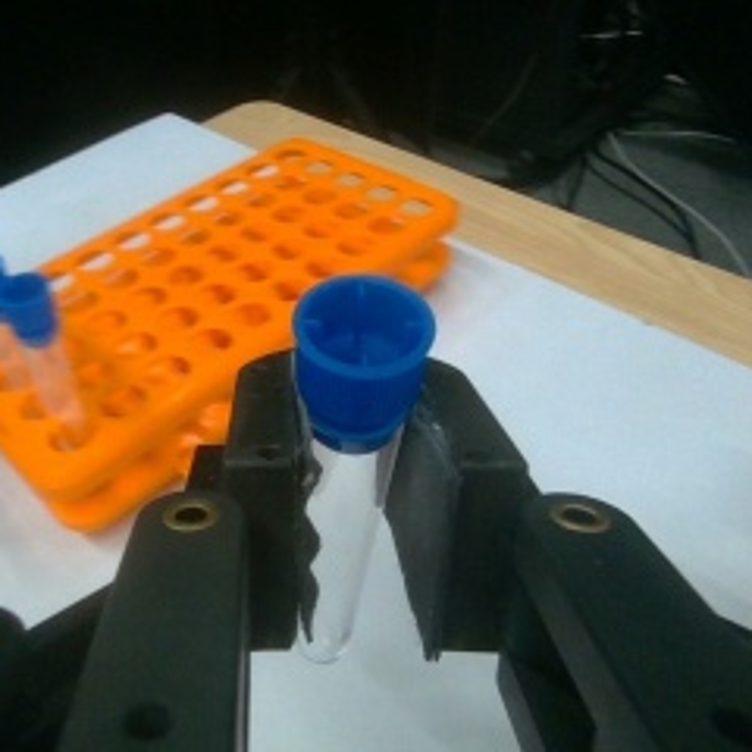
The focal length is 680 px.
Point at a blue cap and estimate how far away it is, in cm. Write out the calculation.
Location: (365, 321)
Edges: (365, 277), (365, 449)
Size in the image = 449 - 277 = 172 px
Physical size ~ 1.9 cm
Depth = focal length * physical size / size in the image = 680 * 1.9 / 172 = 7.5 cm
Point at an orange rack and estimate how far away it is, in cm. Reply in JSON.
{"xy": [180, 289], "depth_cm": 30.7}
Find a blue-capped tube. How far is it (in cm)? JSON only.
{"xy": [26, 302], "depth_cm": 19.8}
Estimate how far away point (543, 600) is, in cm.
6.0
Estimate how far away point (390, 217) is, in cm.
33.7
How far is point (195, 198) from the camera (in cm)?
36.4
